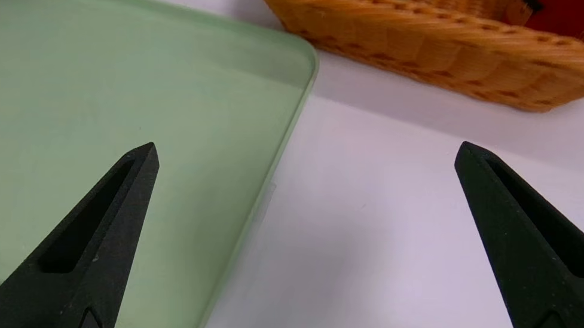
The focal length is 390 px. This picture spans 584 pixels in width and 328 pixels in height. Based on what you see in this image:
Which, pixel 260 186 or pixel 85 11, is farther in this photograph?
pixel 85 11

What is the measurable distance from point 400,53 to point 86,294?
0.277m

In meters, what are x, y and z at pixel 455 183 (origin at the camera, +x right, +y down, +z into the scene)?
(0.114, 0.014, 0.278)

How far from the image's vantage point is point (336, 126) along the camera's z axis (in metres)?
0.301

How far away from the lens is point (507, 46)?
0.741ft

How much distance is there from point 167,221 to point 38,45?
22.1 centimetres

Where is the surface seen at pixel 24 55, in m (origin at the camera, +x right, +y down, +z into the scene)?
(-0.242, -0.098, 0.338)

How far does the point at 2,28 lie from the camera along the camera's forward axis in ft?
1.158

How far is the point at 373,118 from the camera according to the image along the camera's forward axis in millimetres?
304

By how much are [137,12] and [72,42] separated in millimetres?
65

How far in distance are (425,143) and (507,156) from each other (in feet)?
0.190

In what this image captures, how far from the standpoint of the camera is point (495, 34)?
22.6cm

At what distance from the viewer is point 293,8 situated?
285 millimetres

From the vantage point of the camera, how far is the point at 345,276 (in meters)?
0.248

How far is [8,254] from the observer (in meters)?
0.255

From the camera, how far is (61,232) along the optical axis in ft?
0.256

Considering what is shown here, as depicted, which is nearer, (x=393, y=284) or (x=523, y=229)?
(x=523, y=229)

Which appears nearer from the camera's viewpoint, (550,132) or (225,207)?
(225,207)

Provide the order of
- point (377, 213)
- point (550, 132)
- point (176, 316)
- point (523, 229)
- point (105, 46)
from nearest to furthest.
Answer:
point (523, 229) → point (176, 316) → point (377, 213) → point (550, 132) → point (105, 46)

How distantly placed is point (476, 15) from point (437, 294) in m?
0.242

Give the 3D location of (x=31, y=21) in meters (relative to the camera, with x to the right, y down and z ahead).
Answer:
(-0.248, -0.136, 0.356)

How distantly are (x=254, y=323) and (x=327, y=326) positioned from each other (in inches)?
1.74

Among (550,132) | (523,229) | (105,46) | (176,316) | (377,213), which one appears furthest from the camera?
(105,46)
